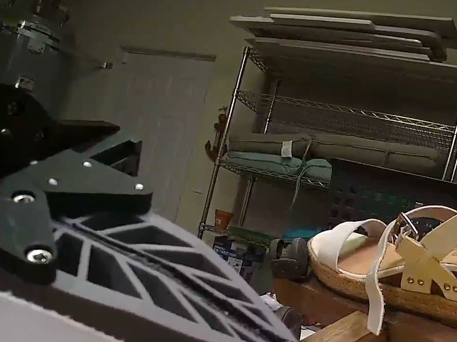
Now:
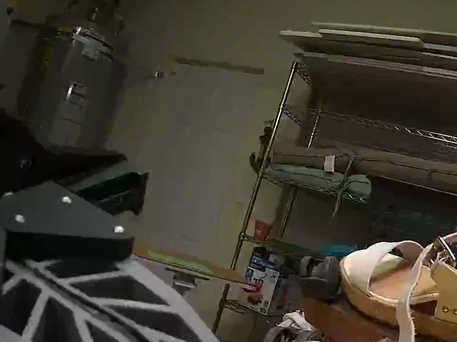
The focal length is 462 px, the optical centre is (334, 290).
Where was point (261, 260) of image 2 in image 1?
[223, 249]
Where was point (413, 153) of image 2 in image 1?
[369, 135]
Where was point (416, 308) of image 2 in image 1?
[383, 281]
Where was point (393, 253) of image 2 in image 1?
[357, 231]
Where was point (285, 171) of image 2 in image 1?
[242, 159]
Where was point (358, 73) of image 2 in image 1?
[311, 57]
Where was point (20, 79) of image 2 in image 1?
out of view
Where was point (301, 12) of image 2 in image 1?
out of view
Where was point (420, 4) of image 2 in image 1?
out of view
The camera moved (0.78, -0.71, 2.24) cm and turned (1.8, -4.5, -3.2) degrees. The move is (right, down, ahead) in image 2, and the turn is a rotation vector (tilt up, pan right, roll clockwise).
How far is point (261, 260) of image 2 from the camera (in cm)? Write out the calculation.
Same point in image 1: (223, 249)
Lens distortion: small
With the camera's turn undone = (223, 249) rotated by (-1.8, 4.5, 3.2) degrees = (263, 259)
Parallax in x = 263 − 261 = 2 px, too small to triangulate
Estimated depth ≈ 259.9 cm
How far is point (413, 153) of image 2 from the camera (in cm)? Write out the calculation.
Same point in image 1: (369, 135)
Lens distortion: small
With the camera's turn undone = (369, 135) rotated by (-1.8, 4.5, 3.2) degrees = (413, 153)
Parallax in x = 413 − 413 = 0 px, too small to triangulate
Estimated depth ≈ 243.0 cm
